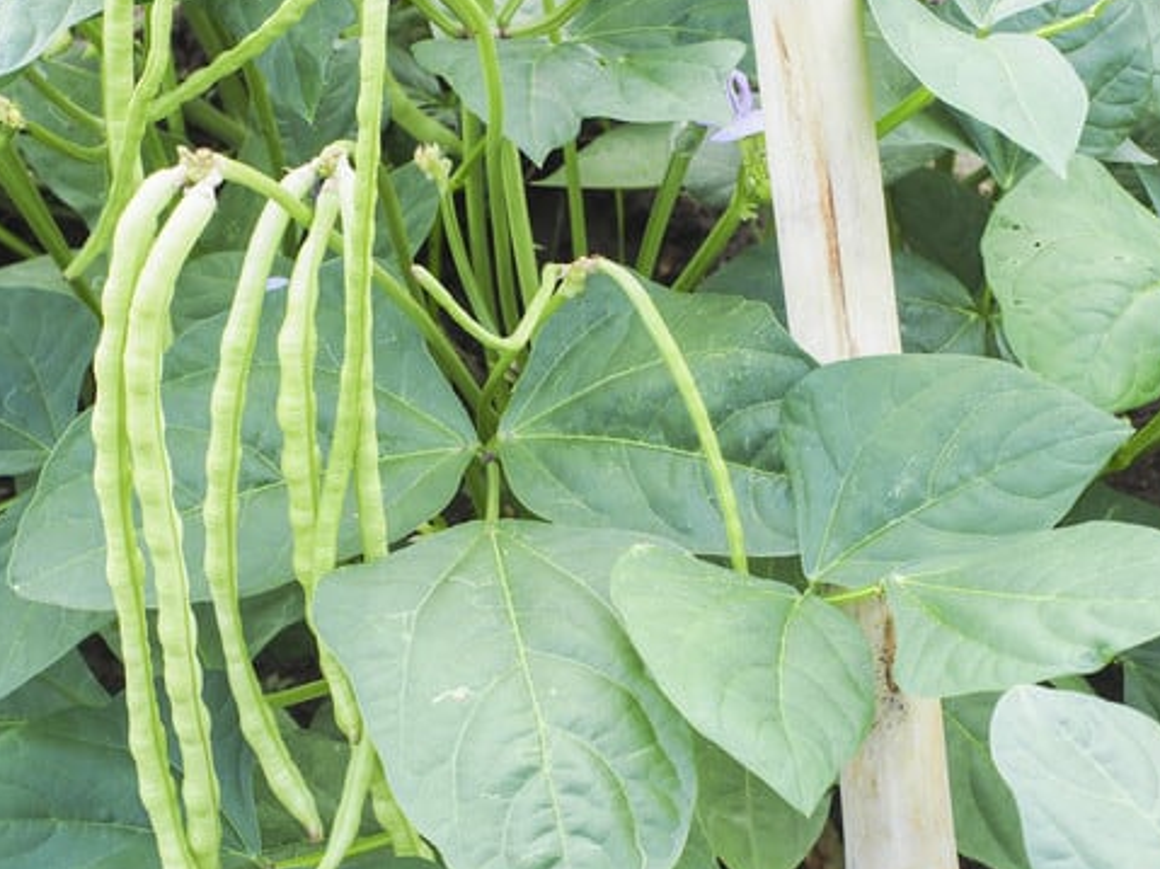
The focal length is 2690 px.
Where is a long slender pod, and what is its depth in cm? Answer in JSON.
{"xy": [136, 618], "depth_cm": 85.5}
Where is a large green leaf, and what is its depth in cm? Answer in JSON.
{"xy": [262, 499], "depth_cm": 93.4}
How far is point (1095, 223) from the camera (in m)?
0.94
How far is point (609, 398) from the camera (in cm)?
95.8
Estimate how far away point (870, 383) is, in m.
0.91
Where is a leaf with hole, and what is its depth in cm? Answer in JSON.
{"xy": [517, 720], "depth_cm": 85.6}
